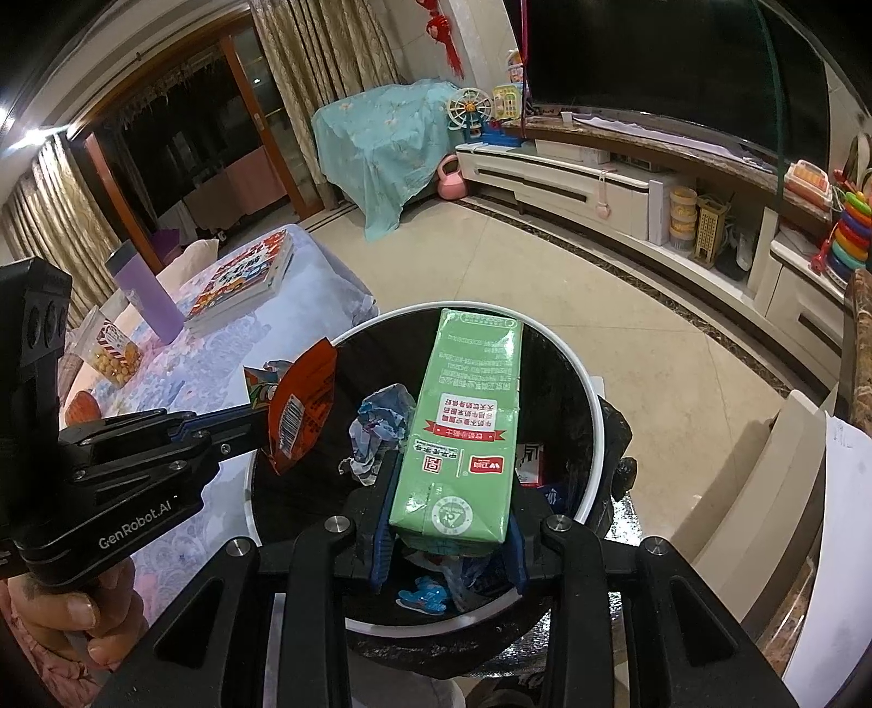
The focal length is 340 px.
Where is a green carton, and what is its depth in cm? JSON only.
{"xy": [452, 498], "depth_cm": 8.7}
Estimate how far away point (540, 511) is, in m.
0.085
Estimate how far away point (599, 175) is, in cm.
87.3
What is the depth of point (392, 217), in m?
1.679
